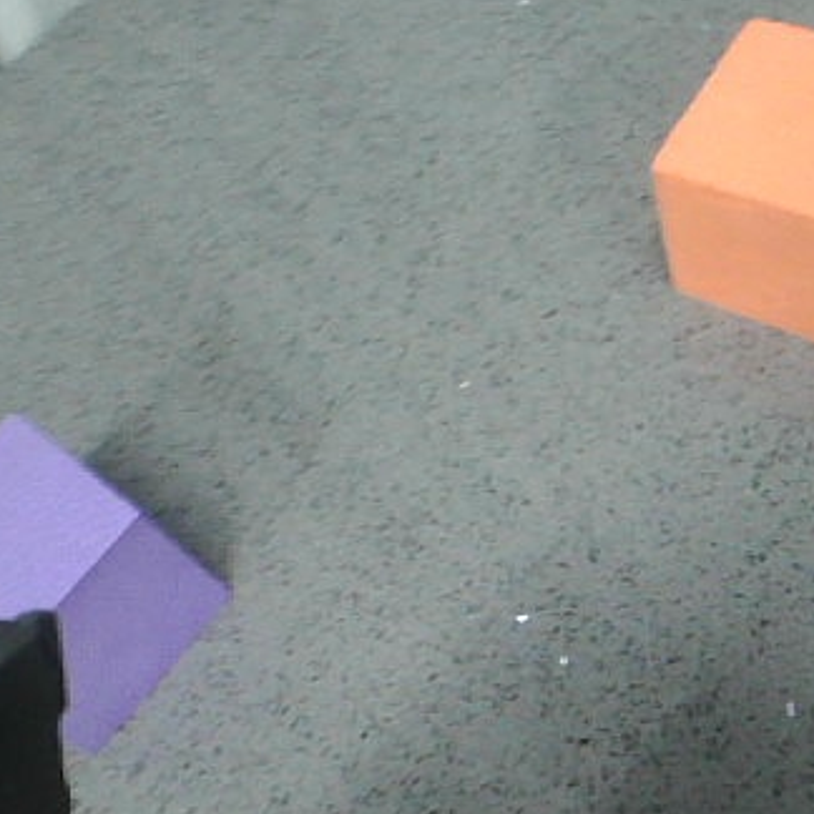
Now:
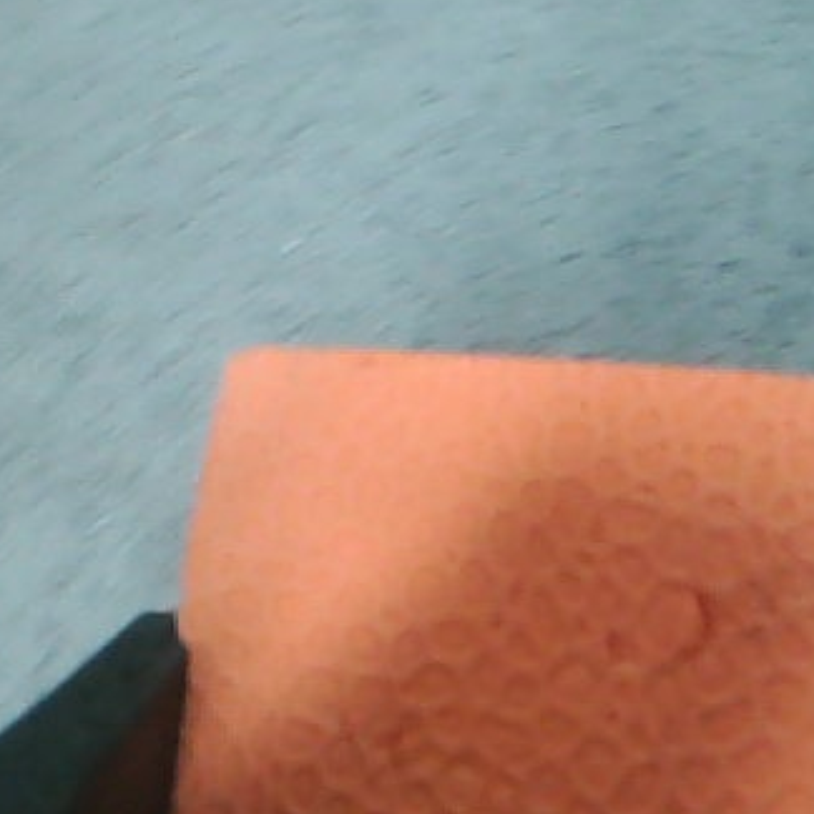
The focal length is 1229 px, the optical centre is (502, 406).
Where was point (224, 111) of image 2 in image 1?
[489, 40]
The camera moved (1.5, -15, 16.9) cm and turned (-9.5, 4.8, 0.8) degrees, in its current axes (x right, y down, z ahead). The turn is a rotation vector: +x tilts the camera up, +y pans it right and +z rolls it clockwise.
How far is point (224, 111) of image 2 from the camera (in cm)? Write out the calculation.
Same point in image 1: (489, 40)
Lens distortion: small
With the camera's turn undone = (489, 40) rotated by (9.5, -4.8, -0.8) degrees = (374, -197)
Shift in y = -197 - 111 = -308 px
Pixels from centre = -197 - 406 = -603 px
Depth = (focal length * move down - pixels from centre * move ahead) / shift = (1229 * (-15) - (-603) * 16.9) / (-308) = (-18435 - (-10190.7)) / (-308) = -8244.3 / (-308) = 26.8 cm
